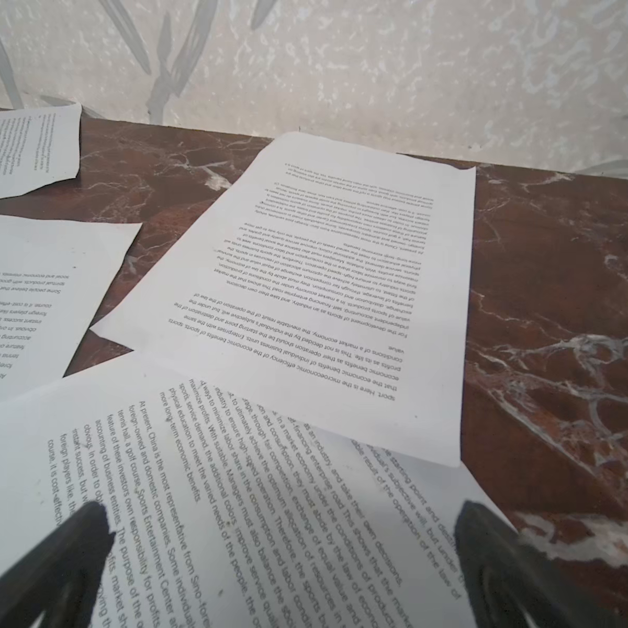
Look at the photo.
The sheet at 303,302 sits 6.1 inches from the gripper's fingertips.
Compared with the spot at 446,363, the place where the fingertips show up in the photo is lower.
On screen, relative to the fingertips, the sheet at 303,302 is higher.
